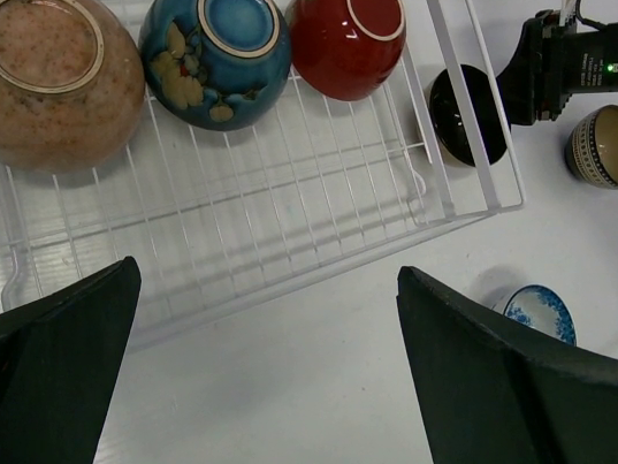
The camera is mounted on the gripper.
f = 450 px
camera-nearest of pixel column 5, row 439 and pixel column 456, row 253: Pixel column 5, row 439.
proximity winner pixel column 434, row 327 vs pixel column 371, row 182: Pixel column 434, row 327.
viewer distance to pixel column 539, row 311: 52.8cm.
